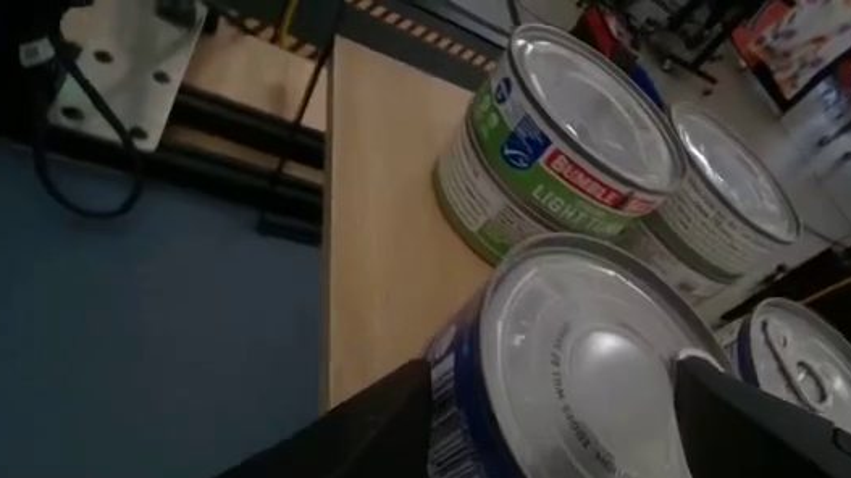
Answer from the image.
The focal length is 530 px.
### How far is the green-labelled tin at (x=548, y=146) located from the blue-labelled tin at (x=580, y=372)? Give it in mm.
My estimate is 91 mm.

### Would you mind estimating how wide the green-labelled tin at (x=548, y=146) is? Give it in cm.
About 7.7 cm, judging by the image.

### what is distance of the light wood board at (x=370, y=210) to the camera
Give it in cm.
Around 19.3 cm.

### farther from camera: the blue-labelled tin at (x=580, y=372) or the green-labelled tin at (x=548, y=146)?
The green-labelled tin is deeper.

